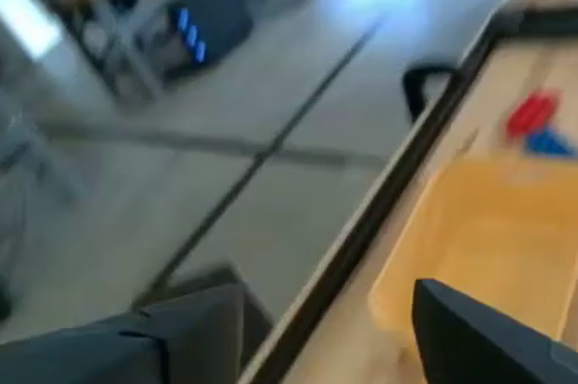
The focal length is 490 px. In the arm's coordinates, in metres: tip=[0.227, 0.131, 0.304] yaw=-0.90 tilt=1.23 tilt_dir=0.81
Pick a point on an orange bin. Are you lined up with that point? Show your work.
Orange bin: at (494, 238)
Where the gripper would land if lowered straight down: below the image
Gap right in the image ~ 0.092 m
Gap up in the image ~ 0.285 m
Image right, in the arm's axes = (cos(yaw), sin(yaw)) = (cos(-0.90), sin(-0.90)) = (0.622, -0.783)
Image up, in the arm's axes = (-sin(yaw), cos(yaw)) = (0.783, 0.622)
Move = gap right * image right + gap up * image up = 0.092 * (0.622, -0.783) + 0.285 * (0.783, 0.622) = (0.280, 0.105) m
Target = tip + move = (0.227, 0.131) + (0.280, 0.105) = (0.507, 0.236) m
Length of the move = sqrt(0.280**2 + 0.105**2) = 0.299 m
Lined up (within 0.02 m)? 0.299 >= 0.02, so no
